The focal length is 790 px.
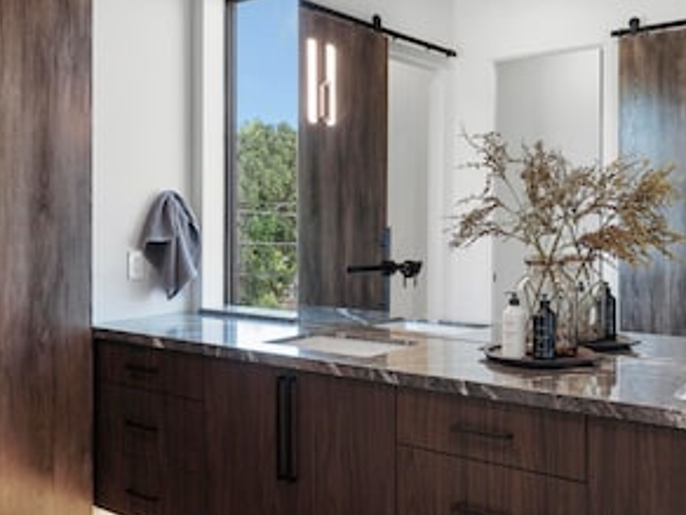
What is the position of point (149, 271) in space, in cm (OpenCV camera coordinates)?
(-80, 5, 331)

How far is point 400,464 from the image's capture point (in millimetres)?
2135

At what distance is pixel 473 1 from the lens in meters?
2.45

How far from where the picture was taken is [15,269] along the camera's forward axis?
2.75 metres

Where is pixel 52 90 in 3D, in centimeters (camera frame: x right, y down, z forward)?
(-104, -60, 283)

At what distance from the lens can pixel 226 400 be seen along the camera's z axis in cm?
258

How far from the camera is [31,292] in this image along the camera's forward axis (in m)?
2.80

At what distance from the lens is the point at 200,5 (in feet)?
11.1

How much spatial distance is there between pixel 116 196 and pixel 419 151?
129 cm

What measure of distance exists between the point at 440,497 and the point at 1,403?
157 cm

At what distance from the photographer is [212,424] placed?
2629 millimetres

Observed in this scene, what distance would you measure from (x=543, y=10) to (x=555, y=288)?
2.74 ft

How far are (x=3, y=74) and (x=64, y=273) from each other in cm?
73

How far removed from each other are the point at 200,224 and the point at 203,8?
3.09 feet

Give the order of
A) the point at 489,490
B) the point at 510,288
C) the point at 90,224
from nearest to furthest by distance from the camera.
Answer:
1. the point at 489,490
2. the point at 510,288
3. the point at 90,224

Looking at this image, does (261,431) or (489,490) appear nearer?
(489,490)

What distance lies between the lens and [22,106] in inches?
108

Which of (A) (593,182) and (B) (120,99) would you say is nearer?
(A) (593,182)

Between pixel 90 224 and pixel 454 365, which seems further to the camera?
pixel 90 224

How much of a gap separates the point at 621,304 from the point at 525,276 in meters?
0.29

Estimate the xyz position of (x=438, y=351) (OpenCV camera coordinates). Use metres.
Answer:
(0.28, 0.28, 2.39)

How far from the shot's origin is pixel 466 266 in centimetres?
257

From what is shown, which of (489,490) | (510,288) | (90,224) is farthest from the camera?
(90,224)
